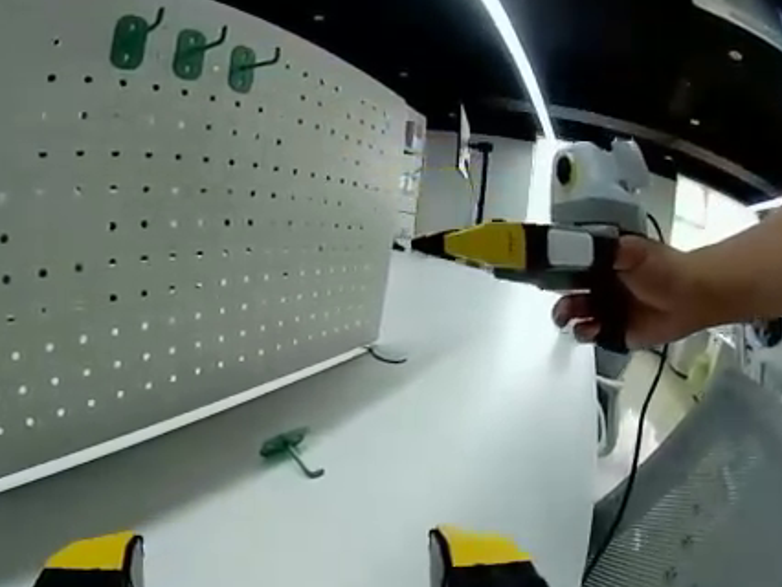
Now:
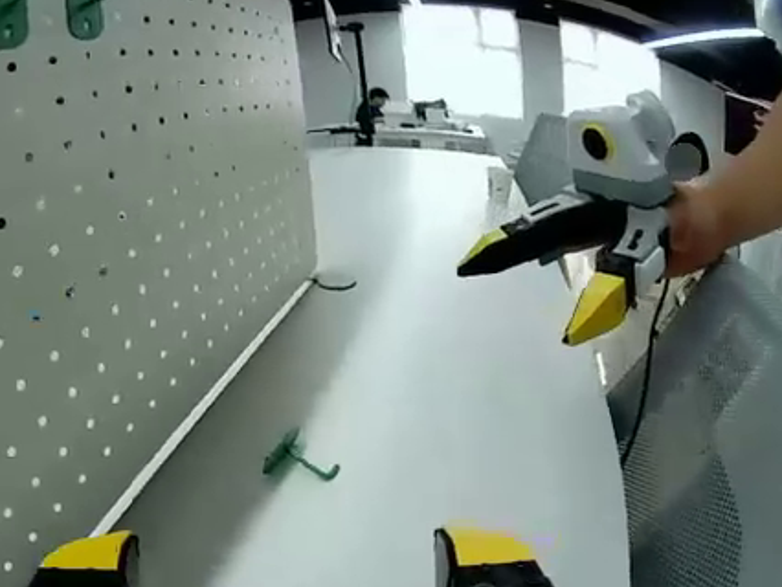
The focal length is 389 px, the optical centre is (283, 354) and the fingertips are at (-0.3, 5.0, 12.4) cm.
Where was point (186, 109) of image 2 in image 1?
[297, 166]
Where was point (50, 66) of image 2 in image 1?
[209, 102]
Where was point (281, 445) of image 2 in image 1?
[281, 438]
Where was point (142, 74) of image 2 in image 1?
[271, 129]
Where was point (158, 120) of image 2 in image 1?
[274, 167]
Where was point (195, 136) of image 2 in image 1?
[299, 189]
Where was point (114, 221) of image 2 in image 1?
[220, 227]
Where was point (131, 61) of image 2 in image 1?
[265, 117]
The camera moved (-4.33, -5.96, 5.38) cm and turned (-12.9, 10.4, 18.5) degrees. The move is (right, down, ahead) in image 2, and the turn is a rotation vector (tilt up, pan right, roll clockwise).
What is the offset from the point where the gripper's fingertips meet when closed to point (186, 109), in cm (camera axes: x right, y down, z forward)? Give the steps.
Same point in image 1: (297, 166)
Lens distortion: too large to triangulate
Depth by eye ≈ 23.2 cm
Right of the camera ≈ -7.0 cm
Down from the camera ≈ -17.5 cm
Offset = (right, down, depth) - fingertips = (-7.0, -17.5, 23.2) - (-0.3, 5.0, 12.4) = (-6.7, -22.5, 10.8) cm
Between the fingers? no
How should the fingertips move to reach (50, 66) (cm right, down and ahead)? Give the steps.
Same point in image 1: (209, 102)
Lens distortion: too large to triangulate
Depth by eye ≈ 13.1 cm
Right of the camera ≈ -12.0 cm
Down from the camera ≈ -14.8 cm
Offset = (right, down, depth) - fingertips = (-12.0, -14.8, 13.1) - (-0.3, 5.0, 12.4) = (-11.7, -19.8, 0.7) cm
Between the fingers? no
